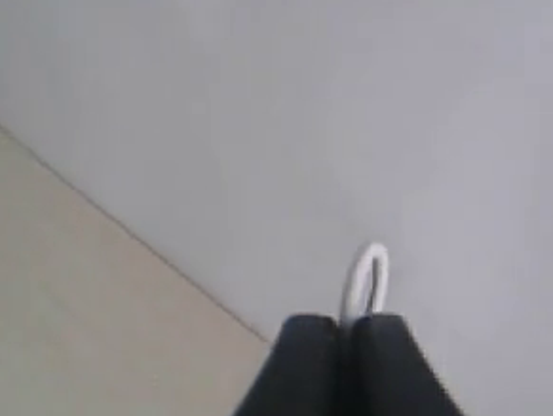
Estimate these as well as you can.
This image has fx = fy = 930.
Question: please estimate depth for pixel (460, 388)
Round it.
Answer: approximately 69 centimetres

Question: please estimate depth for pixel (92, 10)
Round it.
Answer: approximately 80 centimetres

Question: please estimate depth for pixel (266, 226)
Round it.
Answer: approximately 77 centimetres

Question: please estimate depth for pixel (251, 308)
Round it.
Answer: approximately 84 centimetres

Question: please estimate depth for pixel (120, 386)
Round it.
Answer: approximately 79 centimetres

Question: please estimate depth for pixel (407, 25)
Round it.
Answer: approximately 57 centimetres

